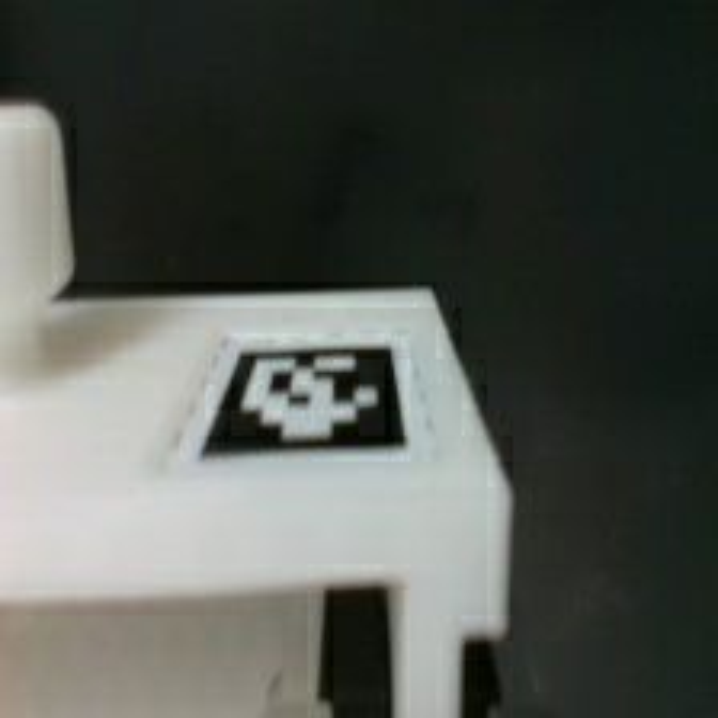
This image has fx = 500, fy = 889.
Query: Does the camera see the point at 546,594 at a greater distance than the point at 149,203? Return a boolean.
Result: True
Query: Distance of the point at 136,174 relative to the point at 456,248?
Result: 8.2 cm
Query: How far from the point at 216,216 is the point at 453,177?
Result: Around 6.1 cm, point to point.
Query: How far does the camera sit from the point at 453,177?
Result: I'd say 12.9 cm.
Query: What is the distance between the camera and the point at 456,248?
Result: 13.2 cm or so.
